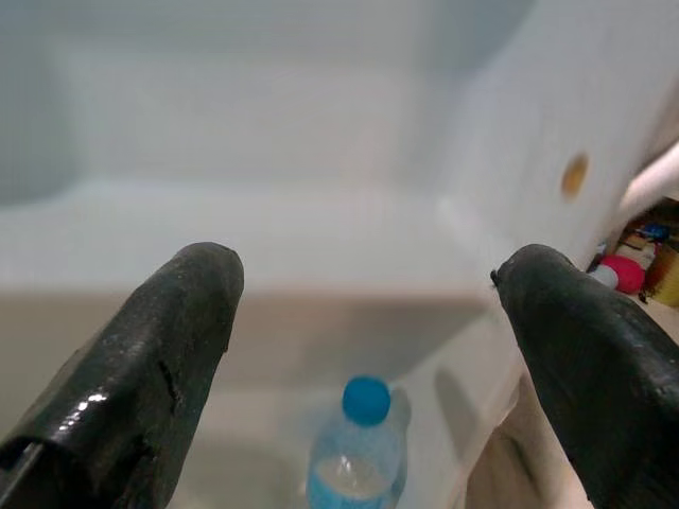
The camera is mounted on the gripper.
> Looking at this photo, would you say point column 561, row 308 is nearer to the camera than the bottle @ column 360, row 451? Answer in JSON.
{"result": true}
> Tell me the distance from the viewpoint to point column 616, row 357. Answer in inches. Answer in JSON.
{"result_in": 2.5}
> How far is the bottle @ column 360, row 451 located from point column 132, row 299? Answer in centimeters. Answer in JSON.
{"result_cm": 20.7}
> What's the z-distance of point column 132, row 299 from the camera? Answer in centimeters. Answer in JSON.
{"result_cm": 6.9}
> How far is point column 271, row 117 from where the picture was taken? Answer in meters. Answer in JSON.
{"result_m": 0.174}
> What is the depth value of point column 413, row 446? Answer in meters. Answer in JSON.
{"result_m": 0.244}
